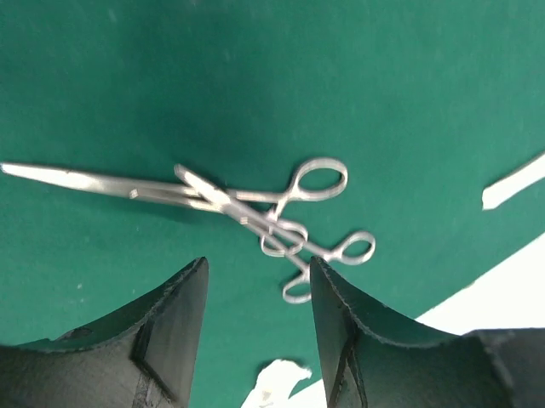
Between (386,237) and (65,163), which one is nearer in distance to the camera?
(65,163)

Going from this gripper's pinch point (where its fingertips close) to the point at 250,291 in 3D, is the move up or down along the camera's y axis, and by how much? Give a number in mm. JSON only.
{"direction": "down", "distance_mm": 30}

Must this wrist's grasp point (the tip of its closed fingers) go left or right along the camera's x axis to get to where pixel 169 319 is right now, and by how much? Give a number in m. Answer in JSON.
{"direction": "left", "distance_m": 0.021}

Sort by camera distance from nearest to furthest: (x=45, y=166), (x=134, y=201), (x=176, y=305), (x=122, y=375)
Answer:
(x=122, y=375) → (x=176, y=305) → (x=45, y=166) → (x=134, y=201)

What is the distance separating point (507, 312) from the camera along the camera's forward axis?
0.398 meters

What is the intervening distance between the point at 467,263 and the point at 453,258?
0.067ft

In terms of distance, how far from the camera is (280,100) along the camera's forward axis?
0.131 m

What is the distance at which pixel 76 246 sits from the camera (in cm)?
15.2

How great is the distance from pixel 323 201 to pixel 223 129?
69mm

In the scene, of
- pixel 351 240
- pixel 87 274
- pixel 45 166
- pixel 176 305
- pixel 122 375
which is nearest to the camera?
pixel 122 375

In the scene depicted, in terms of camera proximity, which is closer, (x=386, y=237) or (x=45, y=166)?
(x=45, y=166)

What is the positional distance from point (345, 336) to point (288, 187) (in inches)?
3.66

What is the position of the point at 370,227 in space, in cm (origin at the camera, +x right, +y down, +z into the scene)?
(5.6, 1.3, 20.2)

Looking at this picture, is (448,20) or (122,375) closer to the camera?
(122,375)

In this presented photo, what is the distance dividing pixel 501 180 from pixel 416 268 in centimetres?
8.5

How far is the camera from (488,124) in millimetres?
170

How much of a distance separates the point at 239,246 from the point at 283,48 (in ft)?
0.341

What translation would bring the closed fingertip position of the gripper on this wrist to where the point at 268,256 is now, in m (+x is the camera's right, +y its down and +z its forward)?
(0.003, 0.005, 0.046)

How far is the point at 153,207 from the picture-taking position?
0.149 meters

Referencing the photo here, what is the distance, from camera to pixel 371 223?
0.200 metres

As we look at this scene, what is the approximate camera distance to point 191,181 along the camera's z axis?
0.465 feet

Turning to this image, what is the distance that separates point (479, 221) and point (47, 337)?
285mm

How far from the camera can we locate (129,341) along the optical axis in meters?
0.065

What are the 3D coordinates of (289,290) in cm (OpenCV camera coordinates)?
(0.8, 5.6, 22.4)

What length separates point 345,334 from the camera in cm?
8.0

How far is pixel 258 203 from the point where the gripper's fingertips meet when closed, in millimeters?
31

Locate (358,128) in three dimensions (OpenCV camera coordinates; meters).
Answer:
(0.036, -0.035, 0.150)
